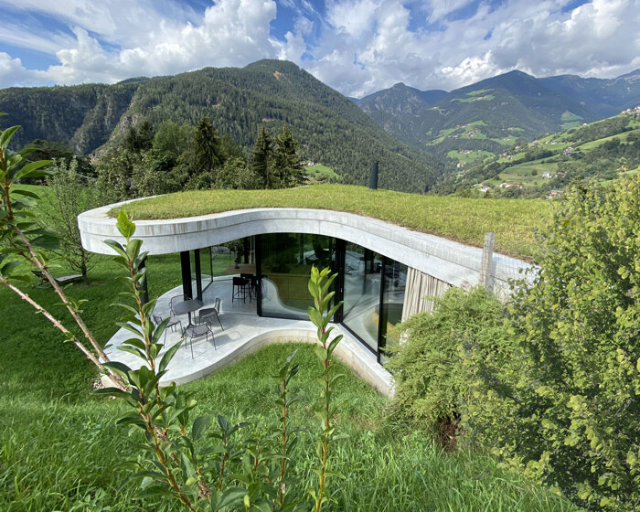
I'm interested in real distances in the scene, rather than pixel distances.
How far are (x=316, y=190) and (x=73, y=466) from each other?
12.4 meters

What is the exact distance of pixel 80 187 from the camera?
45.6 feet

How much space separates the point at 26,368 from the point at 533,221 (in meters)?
12.4

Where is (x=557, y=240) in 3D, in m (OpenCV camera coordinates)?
(1.86, -0.12, 2.47)

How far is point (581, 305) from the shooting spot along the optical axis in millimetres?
2105

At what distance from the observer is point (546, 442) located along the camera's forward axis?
2244 millimetres

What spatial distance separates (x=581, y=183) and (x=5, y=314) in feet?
49.6

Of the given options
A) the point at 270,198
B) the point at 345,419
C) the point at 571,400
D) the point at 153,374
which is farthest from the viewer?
the point at 270,198

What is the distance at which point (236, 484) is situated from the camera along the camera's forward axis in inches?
75.0

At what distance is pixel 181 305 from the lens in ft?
29.3

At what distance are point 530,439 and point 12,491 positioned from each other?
11.3ft

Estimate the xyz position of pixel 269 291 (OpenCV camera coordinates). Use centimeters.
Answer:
(-169, 117, 1049)

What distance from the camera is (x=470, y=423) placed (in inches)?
117

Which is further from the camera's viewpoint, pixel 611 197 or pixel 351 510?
pixel 611 197

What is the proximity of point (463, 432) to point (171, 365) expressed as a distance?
7093mm

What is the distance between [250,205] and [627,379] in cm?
953

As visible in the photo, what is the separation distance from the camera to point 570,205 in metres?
2.57

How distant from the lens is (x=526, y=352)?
7.89 feet

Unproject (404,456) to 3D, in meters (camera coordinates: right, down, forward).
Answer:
(0.81, 1.91, 3.00)

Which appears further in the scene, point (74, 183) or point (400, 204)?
point (74, 183)

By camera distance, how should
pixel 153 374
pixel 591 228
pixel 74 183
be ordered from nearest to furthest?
pixel 153 374
pixel 591 228
pixel 74 183

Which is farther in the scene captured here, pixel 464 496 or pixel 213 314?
pixel 213 314

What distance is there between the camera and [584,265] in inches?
87.4
